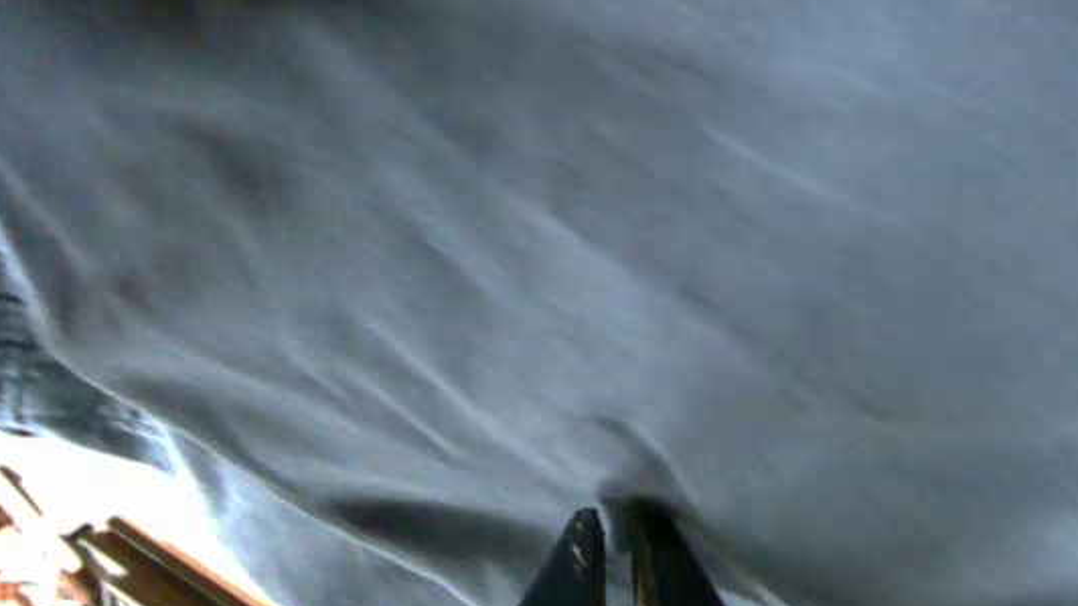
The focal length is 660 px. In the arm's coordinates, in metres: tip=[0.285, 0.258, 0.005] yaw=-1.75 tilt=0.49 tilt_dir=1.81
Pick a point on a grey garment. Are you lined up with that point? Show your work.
Grey garment: at (766, 230)
Spot straight below the gripper: (652, 502)
Error right in the image ≈ 0.010 m
Error up in the image ≈ 0.047 m
Image right, in the arm's axes = (cos(yaw), sin(yaw)) = (cos(-1.75), sin(-1.75)) = (-0.178, -0.984)
Image up, in the arm's axes = (-sin(yaw), cos(yaw)) = (0.984, -0.178)
Move = error right × image right + error up × image up = 0.010 × (-0.178, -0.984) + 0.047 × (0.984, -0.178) = (0.044, -0.018) m
New position = tip + move = (0.285, 0.258) + (0.044, -0.018) = (0.329, 0.240) m
Distance to move = √(0.044² + (-0.018)²) = 0.048 m
Lined up (within 0.02 m)? 0.048 ≥ 0.02, so no
